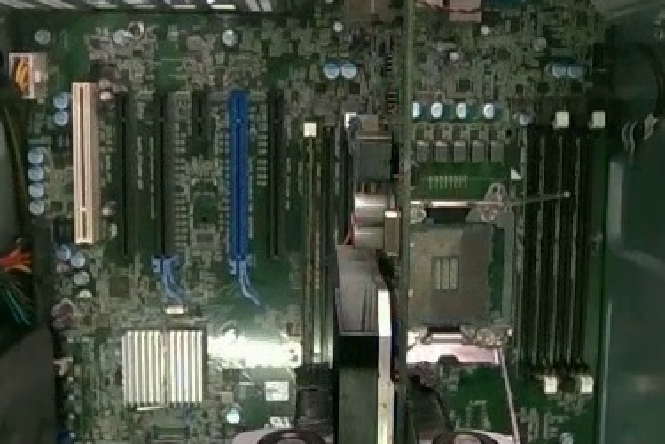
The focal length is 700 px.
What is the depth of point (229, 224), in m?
0.38
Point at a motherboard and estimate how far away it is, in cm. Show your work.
Pixel: (206, 144)
Opposite edges: (44, 232), (602, 211)
Size in the image = √((602 - 44)² + (232 - 211)²) = 558 px
Real size ≈ 31.0 cm
Distance from the camera = focal length · real size / size in the image = 700 · 31.0 / 558 = 38.9 cm
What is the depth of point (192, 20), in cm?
37.8
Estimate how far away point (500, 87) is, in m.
0.39
